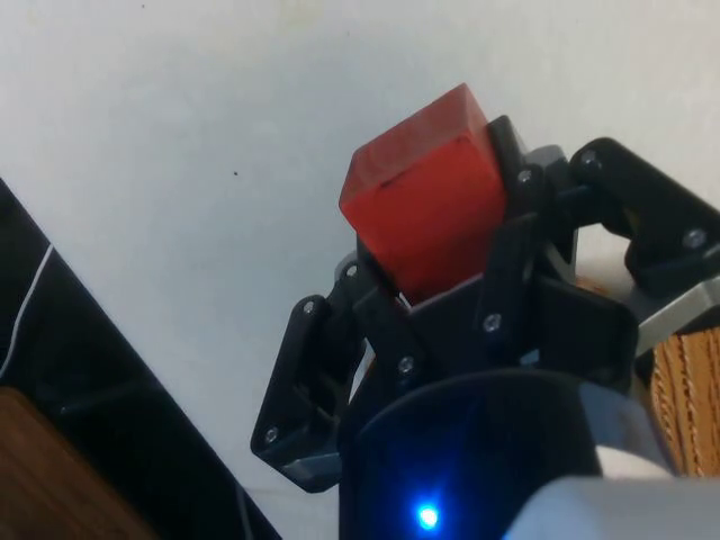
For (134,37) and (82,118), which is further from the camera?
(82,118)

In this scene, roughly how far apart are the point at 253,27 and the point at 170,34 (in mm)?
50

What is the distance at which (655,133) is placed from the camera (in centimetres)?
40.5

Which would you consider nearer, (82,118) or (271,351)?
(82,118)

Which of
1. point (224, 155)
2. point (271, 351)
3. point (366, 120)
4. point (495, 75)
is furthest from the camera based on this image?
point (271, 351)

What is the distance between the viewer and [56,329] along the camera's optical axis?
1144 millimetres

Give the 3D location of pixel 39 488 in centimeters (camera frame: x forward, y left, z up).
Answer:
(81.8, 38.2, -24.5)

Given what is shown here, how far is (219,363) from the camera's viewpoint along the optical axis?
584mm

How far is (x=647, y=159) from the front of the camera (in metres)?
0.416

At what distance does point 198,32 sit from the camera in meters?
0.398

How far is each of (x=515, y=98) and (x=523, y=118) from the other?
0.046ft

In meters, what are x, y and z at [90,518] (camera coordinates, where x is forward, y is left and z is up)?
(0.848, 0.334, -0.290)

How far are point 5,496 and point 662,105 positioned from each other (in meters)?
0.835

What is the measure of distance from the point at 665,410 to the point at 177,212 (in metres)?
0.364

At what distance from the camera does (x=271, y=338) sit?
55.6cm

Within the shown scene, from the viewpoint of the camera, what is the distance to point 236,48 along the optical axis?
402 mm

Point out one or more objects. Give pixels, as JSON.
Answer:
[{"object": "red cube", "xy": [425, 208]}]

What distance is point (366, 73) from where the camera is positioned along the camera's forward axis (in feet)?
1.319
